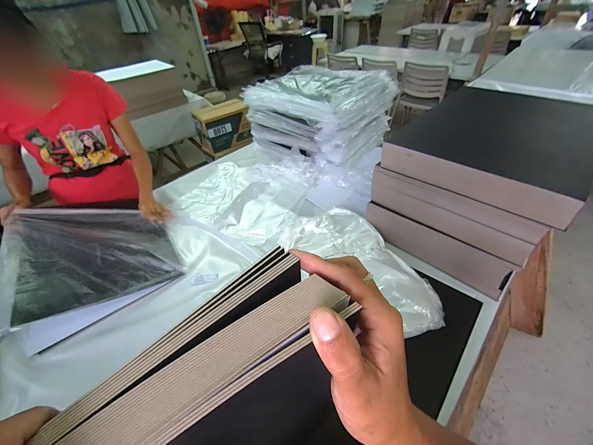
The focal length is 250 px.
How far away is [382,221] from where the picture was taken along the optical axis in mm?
776

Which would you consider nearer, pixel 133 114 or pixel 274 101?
pixel 274 101

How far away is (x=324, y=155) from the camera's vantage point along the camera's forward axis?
1078mm

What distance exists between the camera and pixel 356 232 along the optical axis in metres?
0.798

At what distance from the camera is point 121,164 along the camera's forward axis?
1047 mm

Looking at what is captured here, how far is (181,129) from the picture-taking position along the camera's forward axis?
2.224 m

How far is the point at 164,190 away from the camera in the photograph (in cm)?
109.9

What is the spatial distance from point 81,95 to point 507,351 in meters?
2.072

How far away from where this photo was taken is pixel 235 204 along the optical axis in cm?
98.6

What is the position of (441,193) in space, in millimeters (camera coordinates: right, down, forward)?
(341, -68, 594)

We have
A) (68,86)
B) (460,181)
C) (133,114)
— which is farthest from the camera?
(133,114)

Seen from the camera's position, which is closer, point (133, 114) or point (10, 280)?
point (10, 280)

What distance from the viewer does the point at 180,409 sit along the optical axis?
0.115 meters

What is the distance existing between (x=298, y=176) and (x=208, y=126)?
132.9 centimetres

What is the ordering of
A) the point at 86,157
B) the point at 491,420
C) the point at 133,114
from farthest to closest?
the point at 133,114 → the point at 491,420 → the point at 86,157

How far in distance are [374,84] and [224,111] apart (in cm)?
140.8

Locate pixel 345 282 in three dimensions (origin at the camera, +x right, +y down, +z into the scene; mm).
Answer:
(32, 39, 164)

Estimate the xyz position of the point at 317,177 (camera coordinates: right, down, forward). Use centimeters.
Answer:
(8.7, -18.9, 107.4)

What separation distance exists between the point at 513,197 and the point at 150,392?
62.9cm

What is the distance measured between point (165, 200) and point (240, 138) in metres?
1.361

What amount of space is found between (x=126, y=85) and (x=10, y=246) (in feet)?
5.274

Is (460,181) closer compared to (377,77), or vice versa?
(460,181)

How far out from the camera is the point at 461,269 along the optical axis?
0.658 m
